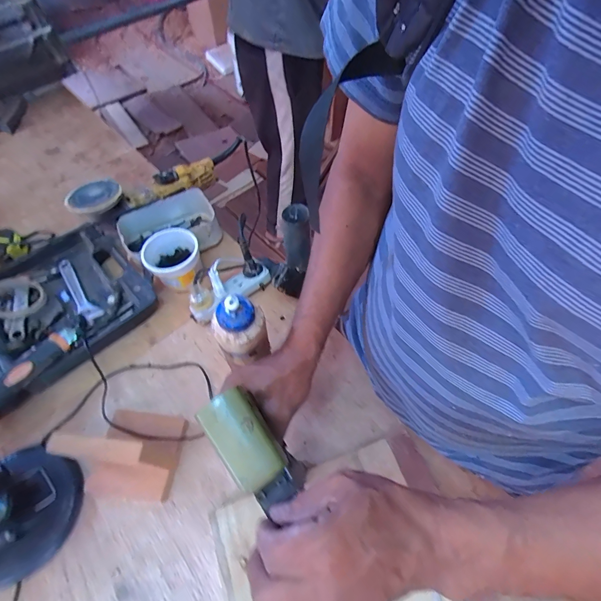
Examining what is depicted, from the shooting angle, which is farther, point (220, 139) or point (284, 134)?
point (220, 139)

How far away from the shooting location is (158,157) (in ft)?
6.793

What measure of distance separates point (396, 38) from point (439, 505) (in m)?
0.314

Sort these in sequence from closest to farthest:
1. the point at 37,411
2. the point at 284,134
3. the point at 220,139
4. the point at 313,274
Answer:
the point at 313,274 → the point at 37,411 → the point at 284,134 → the point at 220,139

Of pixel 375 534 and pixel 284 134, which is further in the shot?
pixel 284 134

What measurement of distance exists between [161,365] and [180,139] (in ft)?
6.607

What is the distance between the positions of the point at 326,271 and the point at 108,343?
396mm

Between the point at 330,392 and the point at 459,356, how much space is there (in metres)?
0.300

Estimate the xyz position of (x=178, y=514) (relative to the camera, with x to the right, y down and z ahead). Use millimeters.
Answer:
(-155, 272, 435)

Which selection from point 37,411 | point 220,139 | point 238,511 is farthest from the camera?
point 220,139

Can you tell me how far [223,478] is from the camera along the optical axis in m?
0.455

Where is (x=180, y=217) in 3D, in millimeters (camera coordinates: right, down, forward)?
(-247, -172, 705)

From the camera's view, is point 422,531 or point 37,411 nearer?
point 422,531

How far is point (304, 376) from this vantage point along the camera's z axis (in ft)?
1.160

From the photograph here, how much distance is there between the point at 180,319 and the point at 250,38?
0.751 m

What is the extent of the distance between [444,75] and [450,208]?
73mm

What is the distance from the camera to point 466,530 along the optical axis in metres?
0.224

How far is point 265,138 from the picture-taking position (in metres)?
1.165

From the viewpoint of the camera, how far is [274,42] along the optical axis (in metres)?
0.886

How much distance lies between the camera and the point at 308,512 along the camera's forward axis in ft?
0.822

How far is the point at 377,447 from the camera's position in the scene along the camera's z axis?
47.2 centimetres

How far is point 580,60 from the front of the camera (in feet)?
0.493

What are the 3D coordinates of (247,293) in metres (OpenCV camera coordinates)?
(-0.091, -0.012, 0.587)
